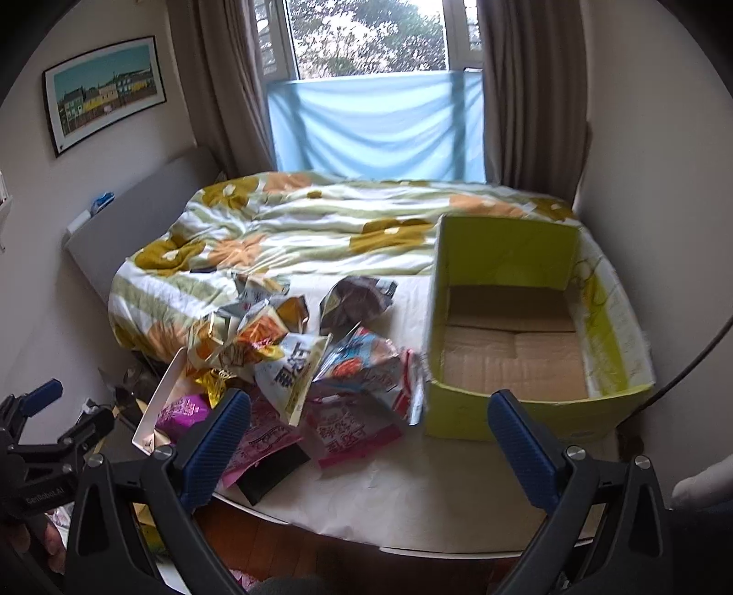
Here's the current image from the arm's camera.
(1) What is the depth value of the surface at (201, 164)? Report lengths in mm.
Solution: 1311 mm
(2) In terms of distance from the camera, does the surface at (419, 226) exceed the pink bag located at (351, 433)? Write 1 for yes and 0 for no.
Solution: 1
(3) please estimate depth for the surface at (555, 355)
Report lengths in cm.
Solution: 33.2 cm
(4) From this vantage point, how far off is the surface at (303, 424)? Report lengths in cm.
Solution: 31.6 cm
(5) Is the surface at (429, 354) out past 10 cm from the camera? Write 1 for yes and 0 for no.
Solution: 1
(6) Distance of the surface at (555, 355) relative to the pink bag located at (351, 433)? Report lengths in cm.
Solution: 29.6 cm
